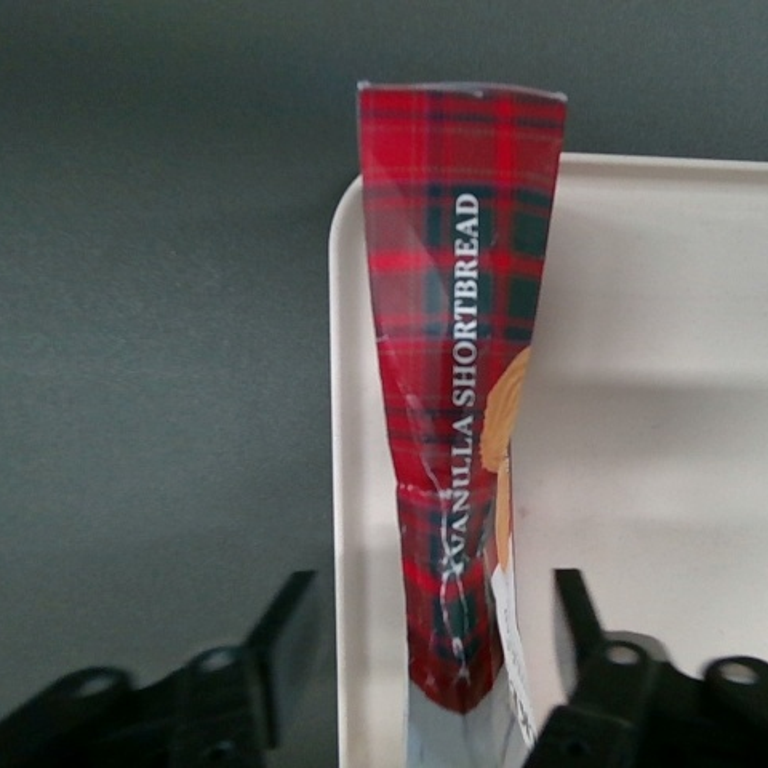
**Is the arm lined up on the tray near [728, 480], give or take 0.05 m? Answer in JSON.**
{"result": false}

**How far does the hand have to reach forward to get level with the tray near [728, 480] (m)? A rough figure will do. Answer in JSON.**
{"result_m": 0.08}

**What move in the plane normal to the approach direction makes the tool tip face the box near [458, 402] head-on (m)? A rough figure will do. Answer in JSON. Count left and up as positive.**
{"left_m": -0.01, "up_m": 0.06}

